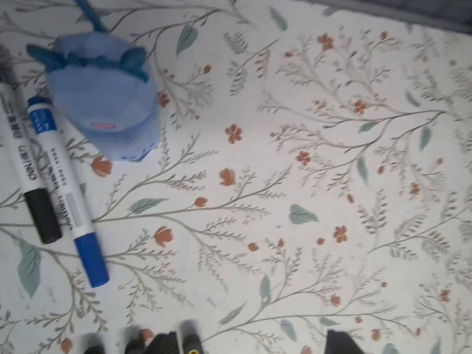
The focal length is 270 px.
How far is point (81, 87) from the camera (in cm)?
14.0
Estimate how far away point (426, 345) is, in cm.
28.4
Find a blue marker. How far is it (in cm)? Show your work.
Location: (67, 192)
Opposite edges: (33, 97), (99, 285)
Size in the image = √((99 - 33)² + (285 - 97)²) = 199 px
Actual size ≈ 13.9 cm
Depth = focal length · actual size / size in the image = 270 · 13.9 / 199 = 18.9 cm
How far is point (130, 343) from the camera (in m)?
0.209
